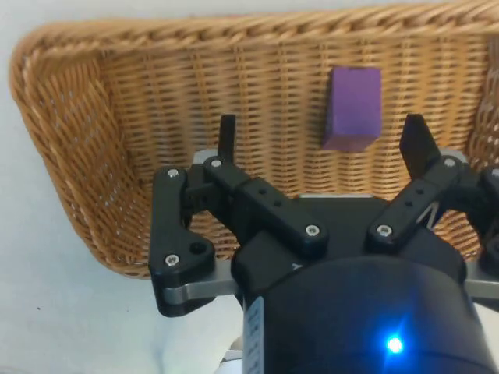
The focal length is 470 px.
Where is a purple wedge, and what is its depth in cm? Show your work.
Position in the image: (353, 107)
Edges: (327, 106), (381, 112)
Size in the image = √((381 − 327)² + (112 − 106)²) = 54 px
Real size ≈ 3.2 cm
Depth = focal length × real size / size in the image = 470 × 3.2 / 54 = 27.9 cm
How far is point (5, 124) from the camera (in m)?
0.335
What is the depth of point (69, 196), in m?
0.295
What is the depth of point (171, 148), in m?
0.329
